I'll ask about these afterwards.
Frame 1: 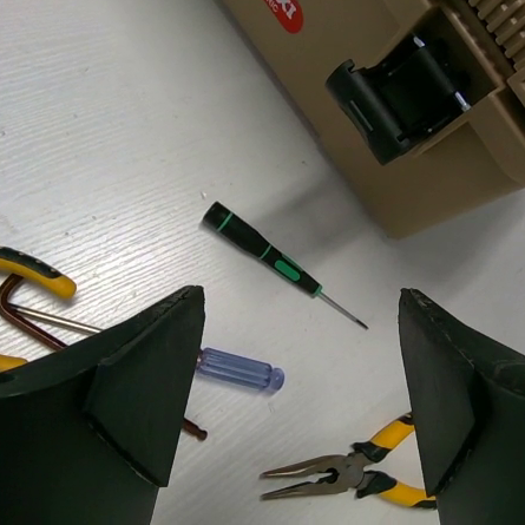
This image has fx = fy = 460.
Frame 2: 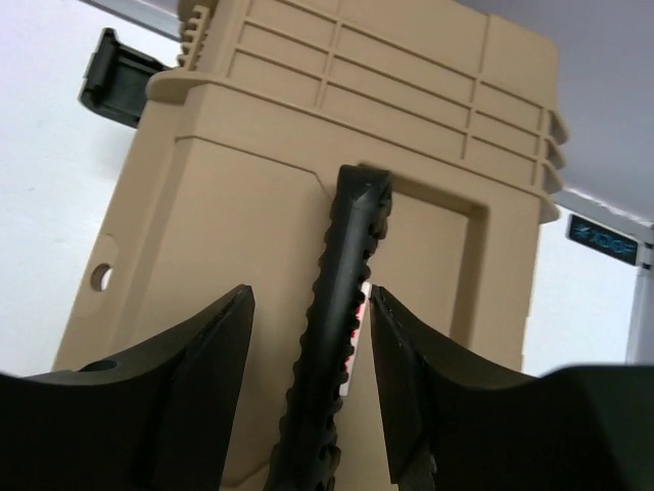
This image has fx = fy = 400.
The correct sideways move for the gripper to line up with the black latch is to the left.
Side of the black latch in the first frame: right.
